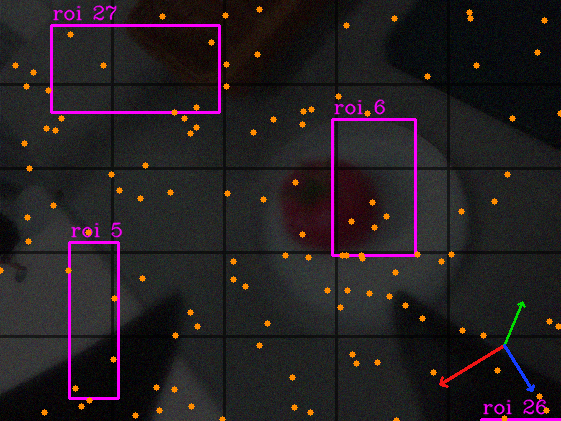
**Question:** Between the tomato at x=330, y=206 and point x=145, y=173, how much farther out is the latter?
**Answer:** The depth of point x=145, y=173 exceeds that of the tomato at x=330, y=206 by 0.165 meters.

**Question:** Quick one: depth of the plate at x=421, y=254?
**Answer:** The distance from the camera to the plate at x=421, y=254 comes out to 0.316 meters.

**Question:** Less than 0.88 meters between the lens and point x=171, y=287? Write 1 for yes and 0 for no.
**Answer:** 1

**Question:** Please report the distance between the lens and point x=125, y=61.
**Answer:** Measured from the camera, point x=125, y=61 is 0.544 meters away.

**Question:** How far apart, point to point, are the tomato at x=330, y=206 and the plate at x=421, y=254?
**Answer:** Measured in 3D, the distance from the tomato at x=330, y=206 to the plate at x=421, y=254 is 0.087 meters.

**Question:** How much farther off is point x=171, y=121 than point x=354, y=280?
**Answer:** Point x=171, y=121 sits deeper in the scene than point x=354, y=280, by 0.144 meters.

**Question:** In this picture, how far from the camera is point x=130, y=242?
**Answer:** The scene depth at point x=130, y=242 is 0.429 meters.

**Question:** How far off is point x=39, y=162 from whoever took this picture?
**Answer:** Looking through the camera, point x=39, y=162 is about 0.532 meters away.

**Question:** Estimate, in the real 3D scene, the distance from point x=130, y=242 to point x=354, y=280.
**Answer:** Point x=130, y=242 and point x=354, y=280 sit about 0.248 meters from each other.

